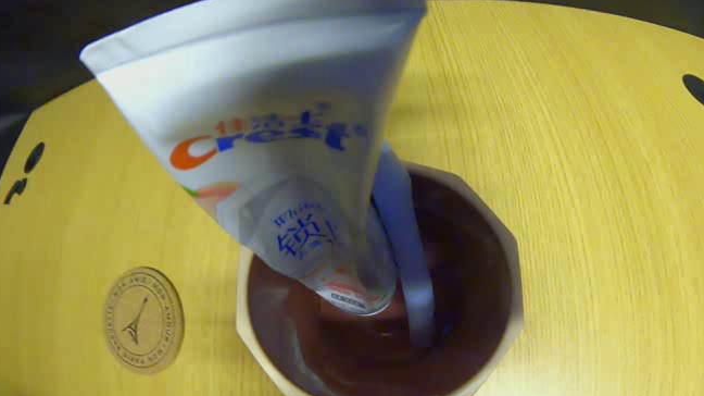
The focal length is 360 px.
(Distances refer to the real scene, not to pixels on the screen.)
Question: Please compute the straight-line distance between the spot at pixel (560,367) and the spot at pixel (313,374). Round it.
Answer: 15 cm

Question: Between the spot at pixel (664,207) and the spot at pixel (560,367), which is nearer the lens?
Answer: the spot at pixel (560,367)

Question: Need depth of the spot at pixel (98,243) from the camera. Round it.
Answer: 25 cm

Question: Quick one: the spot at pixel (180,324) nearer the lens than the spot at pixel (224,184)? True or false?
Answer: false

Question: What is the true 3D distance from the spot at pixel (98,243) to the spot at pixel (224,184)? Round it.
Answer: 29 cm

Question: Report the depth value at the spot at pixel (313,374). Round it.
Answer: 9 cm

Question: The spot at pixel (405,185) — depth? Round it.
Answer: 9 cm

